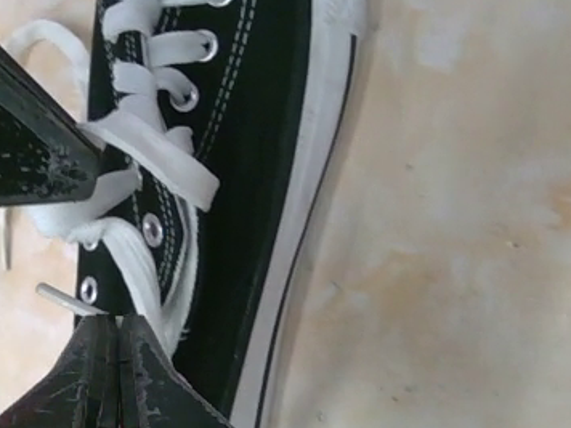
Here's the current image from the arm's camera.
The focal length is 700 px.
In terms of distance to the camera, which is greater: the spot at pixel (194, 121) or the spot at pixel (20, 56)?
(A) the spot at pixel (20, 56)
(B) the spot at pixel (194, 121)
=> (A)
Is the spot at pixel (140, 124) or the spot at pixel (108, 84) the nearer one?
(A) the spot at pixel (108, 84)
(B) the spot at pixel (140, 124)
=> (B)
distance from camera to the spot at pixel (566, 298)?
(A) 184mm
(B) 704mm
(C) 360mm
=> (A)
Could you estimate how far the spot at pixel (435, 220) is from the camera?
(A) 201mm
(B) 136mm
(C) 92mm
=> (A)
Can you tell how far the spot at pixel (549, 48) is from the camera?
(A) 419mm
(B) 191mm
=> (B)
